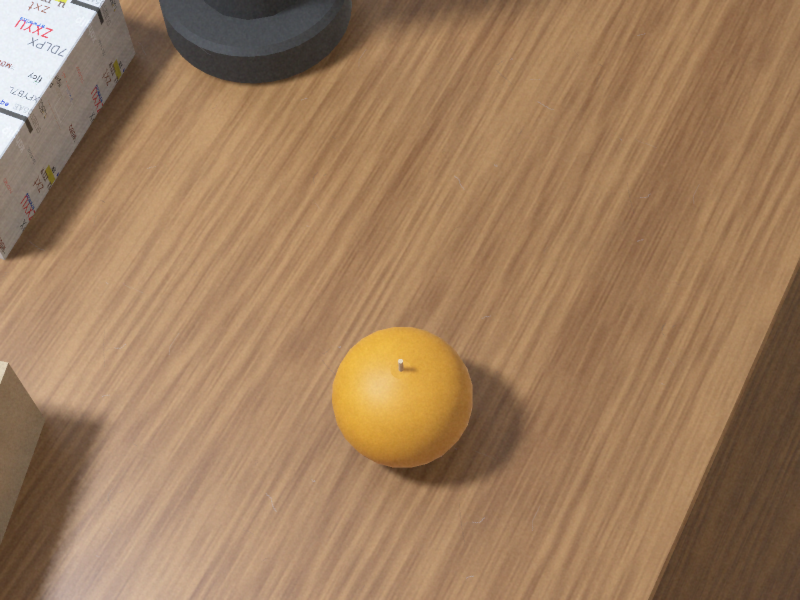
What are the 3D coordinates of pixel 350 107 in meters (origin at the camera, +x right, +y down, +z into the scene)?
(-0.031, -0.120, 0.858)

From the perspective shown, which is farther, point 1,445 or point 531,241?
point 531,241

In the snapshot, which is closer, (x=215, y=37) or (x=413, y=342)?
(x=413, y=342)

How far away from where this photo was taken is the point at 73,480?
747 mm

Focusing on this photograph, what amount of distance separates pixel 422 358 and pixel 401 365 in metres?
0.016

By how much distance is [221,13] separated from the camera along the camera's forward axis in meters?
0.850

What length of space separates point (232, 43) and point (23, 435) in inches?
10.66

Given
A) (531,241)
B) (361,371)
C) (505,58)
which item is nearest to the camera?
(361,371)

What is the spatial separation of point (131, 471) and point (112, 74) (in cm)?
26.2

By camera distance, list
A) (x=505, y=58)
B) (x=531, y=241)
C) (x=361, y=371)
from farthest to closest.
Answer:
(x=505, y=58), (x=531, y=241), (x=361, y=371)

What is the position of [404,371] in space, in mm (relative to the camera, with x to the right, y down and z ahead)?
(2, 36, 697)

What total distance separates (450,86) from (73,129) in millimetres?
234

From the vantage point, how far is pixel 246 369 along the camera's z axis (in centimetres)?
77.6

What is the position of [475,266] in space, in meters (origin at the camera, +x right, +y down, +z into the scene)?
(0.044, -0.020, 0.803)

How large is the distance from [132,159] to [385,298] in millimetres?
185

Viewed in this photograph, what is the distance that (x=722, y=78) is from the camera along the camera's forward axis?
0.862 metres

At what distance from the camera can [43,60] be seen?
0.797 metres

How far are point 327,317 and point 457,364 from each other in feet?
0.355

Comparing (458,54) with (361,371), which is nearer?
(361,371)

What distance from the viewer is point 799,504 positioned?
5.260ft

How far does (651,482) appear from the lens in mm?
739

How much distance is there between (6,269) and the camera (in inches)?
31.88

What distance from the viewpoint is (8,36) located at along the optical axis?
0.806 m
